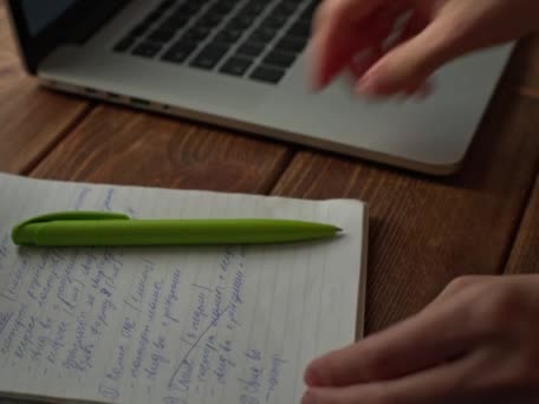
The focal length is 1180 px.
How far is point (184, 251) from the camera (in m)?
0.506
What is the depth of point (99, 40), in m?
0.648
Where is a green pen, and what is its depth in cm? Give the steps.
Position in the image: (161, 230)
Endpoints: (14, 230), (341, 230)
Size in the image = 341 − 14 = 327 px
Real size ≈ 14.0 cm
Depth = focal length × real size ÷ size in the image = 1180 × 14.0 ÷ 327 = 50.5 cm
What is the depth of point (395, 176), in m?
0.549
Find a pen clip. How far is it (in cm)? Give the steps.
Position in the image: (69, 217)
Endpoints: (13, 228), (129, 216)
Size in the image = √((129 − 13)² + (228 − 216)²) = 117 px
Real size ≈ 5.1 cm
Depth = focal length × real size ÷ size in the image = 1180 × 5.1 ÷ 117 = 51.4 cm
